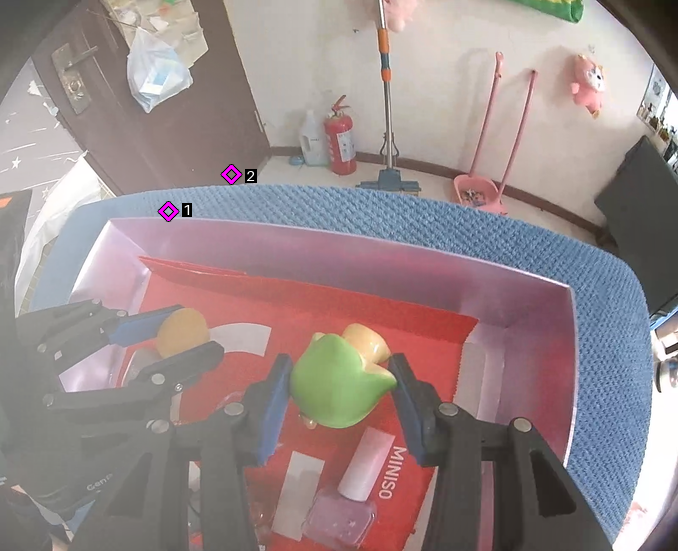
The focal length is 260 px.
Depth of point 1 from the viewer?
23.4 cm
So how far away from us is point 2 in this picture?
105.7 cm
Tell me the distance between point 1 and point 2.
100.0 cm
